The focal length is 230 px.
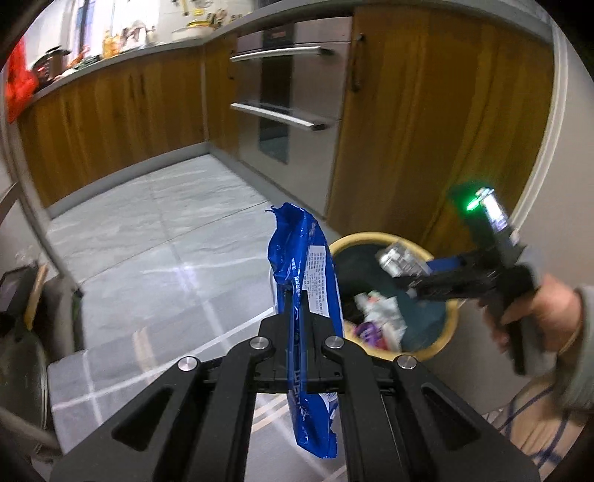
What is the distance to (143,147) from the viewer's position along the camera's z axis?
105.8cm

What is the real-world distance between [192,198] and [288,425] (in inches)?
39.31

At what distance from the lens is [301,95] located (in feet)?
1.82

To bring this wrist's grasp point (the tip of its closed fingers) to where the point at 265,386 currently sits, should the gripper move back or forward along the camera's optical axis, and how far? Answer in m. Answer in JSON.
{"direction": "back", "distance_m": 0.065}

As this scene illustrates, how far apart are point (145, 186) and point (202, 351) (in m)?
1.16

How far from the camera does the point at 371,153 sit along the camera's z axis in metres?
0.47

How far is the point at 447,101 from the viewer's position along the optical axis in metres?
0.28

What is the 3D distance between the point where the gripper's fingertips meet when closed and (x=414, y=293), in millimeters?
140

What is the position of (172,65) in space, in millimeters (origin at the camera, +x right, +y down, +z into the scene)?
(-683, -998, 851)

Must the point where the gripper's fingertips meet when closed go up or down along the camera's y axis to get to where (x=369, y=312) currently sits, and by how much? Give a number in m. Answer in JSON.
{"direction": "down", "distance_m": 0.106}

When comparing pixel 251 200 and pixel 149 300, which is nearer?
pixel 149 300

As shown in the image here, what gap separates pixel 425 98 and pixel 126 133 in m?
1.40

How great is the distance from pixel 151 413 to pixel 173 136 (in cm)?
148.8

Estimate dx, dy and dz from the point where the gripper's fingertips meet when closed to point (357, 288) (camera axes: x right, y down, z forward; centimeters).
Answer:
(14.5, 6.9, 36.9)

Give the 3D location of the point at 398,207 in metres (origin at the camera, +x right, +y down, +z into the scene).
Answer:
(0.234, -0.080, 0.474)

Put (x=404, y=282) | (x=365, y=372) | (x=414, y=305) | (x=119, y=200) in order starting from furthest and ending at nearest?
(x=119, y=200) > (x=414, y=305) > (x=404, y=282) > (x=365, y=372)

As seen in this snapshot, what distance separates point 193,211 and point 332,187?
0.60 m

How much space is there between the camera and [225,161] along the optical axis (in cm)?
120.3

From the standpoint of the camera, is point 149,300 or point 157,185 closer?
point 149,300

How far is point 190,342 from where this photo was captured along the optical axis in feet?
0.92

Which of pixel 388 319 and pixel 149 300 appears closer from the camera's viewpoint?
pixel 388 319

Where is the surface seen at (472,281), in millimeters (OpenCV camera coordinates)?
(149, 32, 146)

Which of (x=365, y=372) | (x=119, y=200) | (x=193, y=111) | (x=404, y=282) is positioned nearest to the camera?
(x=365, y=372)

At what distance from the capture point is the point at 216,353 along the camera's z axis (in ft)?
0.90

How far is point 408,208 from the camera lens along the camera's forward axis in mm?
453

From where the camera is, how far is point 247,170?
3.358ft

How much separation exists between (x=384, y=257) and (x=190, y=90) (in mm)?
1393
